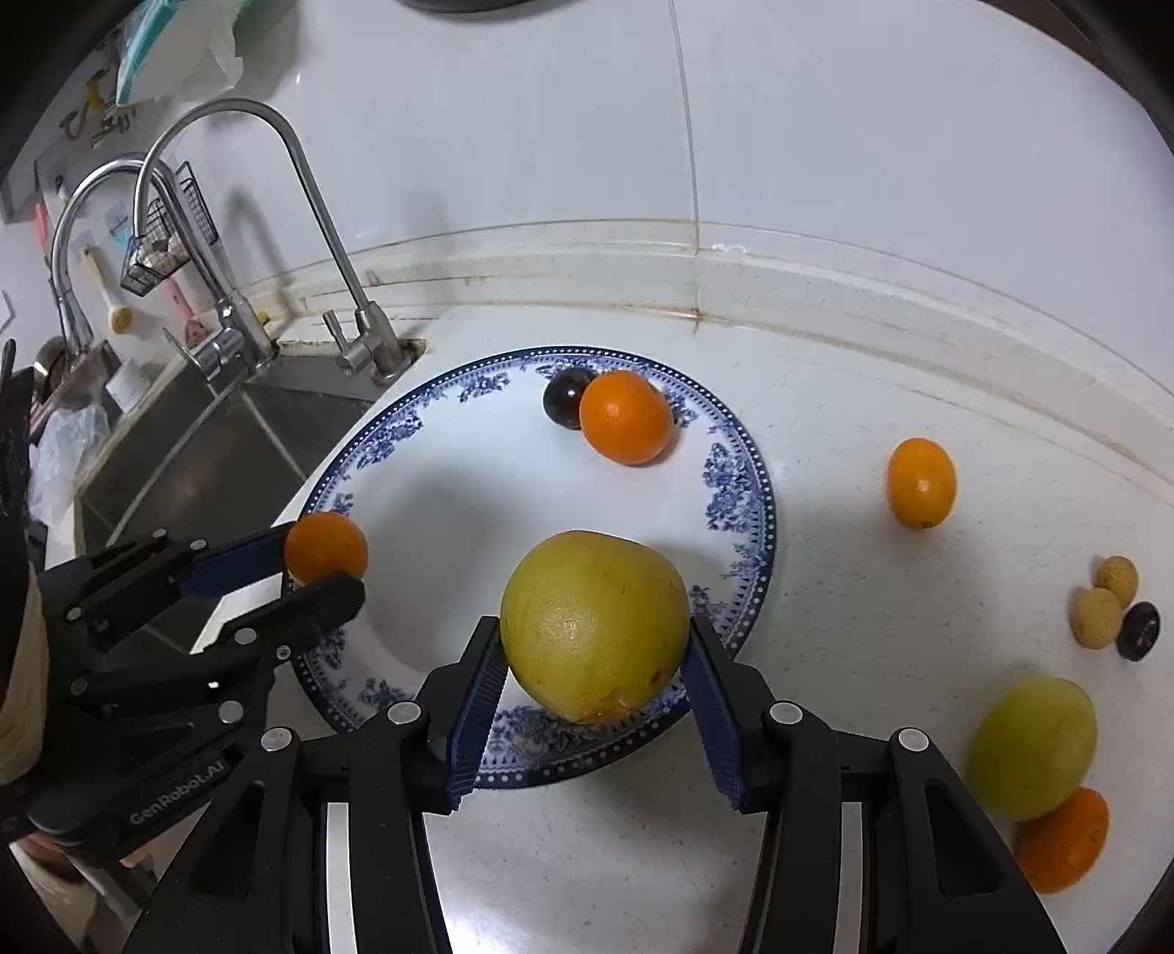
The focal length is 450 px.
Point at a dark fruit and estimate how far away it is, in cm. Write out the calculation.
Pixel: (564, 392)
Edge pixels: (557, 422), (574, 367)
Size in the image = sqrt((574 - 557)^2 + (422 - 367)^2) = 58 px
Physical size: about 2.7 cm
Depth = focal length * physical size / size in the image = 450 * 2.7 / 58 = 20.9 cm
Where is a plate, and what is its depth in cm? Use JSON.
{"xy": [458, 475], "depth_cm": 20.7}
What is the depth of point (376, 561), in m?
0.184
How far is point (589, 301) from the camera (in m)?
0.295
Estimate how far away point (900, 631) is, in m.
0.132
